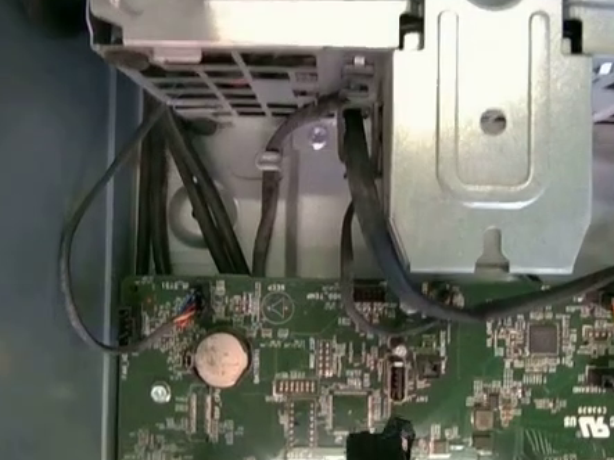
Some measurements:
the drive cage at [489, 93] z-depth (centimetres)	13
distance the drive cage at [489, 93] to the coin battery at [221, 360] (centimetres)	14
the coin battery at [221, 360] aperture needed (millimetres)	21
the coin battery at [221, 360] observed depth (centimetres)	20
